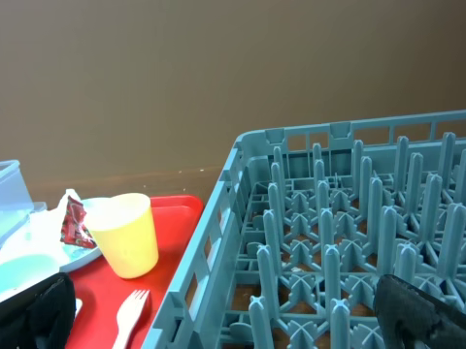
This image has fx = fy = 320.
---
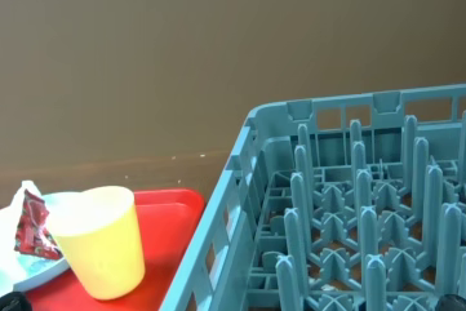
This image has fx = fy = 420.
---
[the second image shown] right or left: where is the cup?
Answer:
left
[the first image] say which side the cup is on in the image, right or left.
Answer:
left
